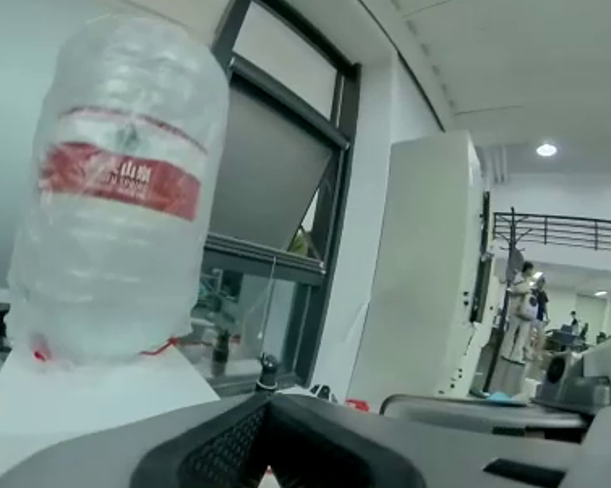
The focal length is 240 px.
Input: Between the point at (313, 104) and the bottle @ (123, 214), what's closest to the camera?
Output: The bottle @ (123, 214) is closer.
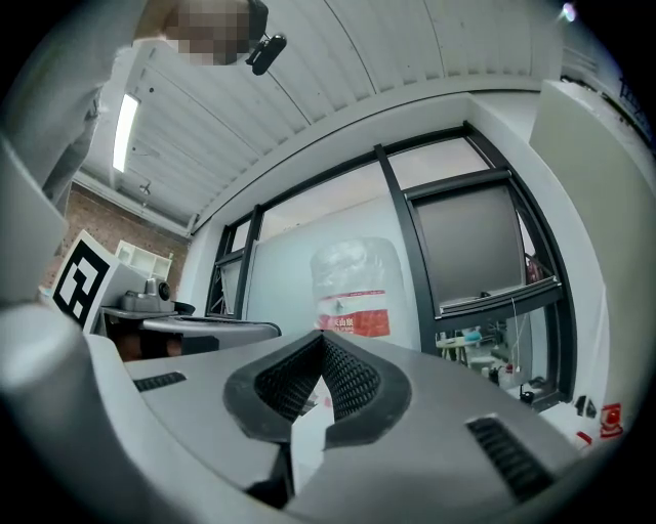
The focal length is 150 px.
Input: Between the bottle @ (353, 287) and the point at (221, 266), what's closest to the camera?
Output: The bottle @ (353, 287) is closer.
